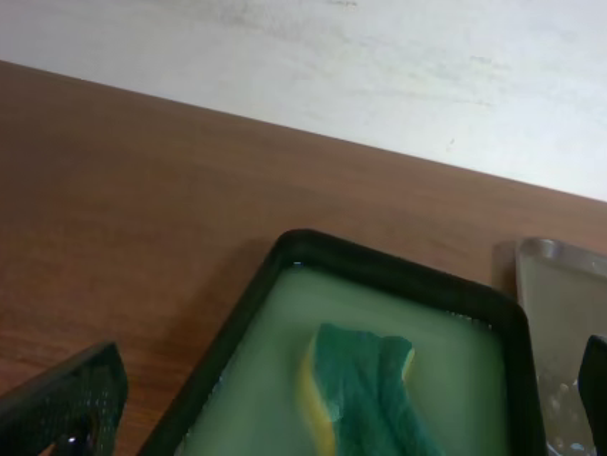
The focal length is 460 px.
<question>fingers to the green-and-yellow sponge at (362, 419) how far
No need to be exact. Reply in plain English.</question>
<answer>It measures 17 centimeters.</answer>
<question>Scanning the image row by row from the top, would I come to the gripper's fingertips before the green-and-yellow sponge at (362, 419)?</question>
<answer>Yes.</answer>
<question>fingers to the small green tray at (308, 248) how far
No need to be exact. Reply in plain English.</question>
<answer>It measures 27 centimeters.</answer>
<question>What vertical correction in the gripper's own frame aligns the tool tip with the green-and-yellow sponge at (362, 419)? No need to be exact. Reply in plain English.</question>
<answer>Go 14 centimeters down.</answer>
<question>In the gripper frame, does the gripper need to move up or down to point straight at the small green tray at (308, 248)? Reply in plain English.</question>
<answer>It's down in the gripper's frame.</answer>
